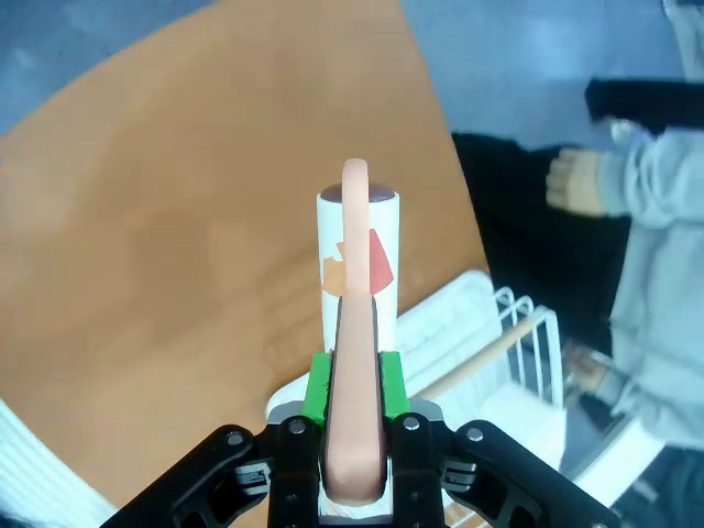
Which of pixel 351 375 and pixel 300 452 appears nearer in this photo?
pixel 300 452

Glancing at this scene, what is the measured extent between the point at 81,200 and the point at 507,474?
0.368 meters

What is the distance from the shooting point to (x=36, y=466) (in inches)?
15.27

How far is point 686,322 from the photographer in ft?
1.345

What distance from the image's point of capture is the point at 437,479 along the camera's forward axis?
8.1cm

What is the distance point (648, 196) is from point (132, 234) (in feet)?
1.979

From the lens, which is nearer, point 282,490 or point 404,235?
point 282,490

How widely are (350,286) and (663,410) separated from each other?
64.3 centimetres

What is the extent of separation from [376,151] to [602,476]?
3.758 ft

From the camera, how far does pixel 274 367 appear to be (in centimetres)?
42.1

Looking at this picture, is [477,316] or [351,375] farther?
[477,316]

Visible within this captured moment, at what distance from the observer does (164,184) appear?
32.2 cm

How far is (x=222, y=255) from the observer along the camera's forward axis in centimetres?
36.3

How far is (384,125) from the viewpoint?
38.2 centimetres

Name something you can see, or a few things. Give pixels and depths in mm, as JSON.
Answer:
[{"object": "lint roller", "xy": [358, 259], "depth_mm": 157}, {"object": "table", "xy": [166, 243], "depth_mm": 338}]

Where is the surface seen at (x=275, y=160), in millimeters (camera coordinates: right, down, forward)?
(-70, -101, 354)

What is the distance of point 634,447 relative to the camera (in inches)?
37.61

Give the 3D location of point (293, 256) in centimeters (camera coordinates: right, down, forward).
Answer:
(-5.7, -1.3, 39.0)
